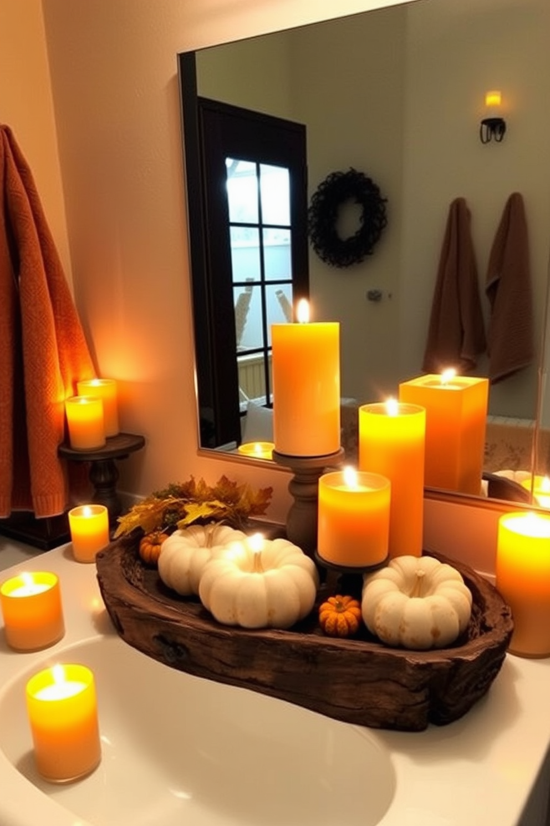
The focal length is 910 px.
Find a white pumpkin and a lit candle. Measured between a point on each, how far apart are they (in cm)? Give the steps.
White pumpkin: at (260, 584), depth ≈ 93.9 cm
Lit candle: at (306, 386), depth ≈ 101.9 cm
Offset in the image plane ≈ 21.3 cm
Depth offset = 101.9 − 93.9 = 8.0 cm
Straight-line distance = √(offset in the image plane² + depth offset²) = √(21.3² + 8.0²) = 22.8 cm
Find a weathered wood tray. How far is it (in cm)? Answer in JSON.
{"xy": [311, 651], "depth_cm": 89.3}
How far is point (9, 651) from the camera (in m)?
1.03
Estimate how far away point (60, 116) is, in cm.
136.3
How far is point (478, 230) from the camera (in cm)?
103.4
